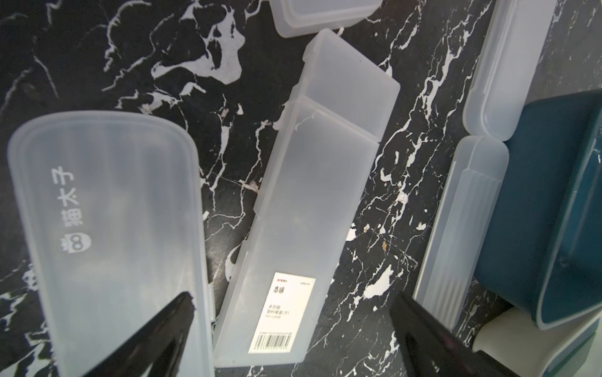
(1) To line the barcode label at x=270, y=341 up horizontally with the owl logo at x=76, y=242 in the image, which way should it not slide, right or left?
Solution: Right
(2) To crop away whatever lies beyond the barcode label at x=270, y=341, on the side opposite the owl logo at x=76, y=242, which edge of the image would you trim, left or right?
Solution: Right
